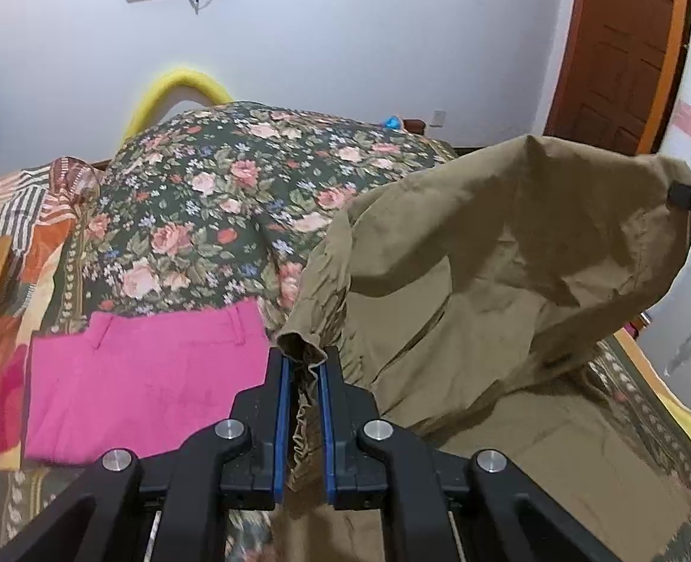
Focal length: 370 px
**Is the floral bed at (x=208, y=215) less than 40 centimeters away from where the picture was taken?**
No

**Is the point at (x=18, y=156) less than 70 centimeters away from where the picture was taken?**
No

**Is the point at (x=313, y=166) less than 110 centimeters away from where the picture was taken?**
Yes

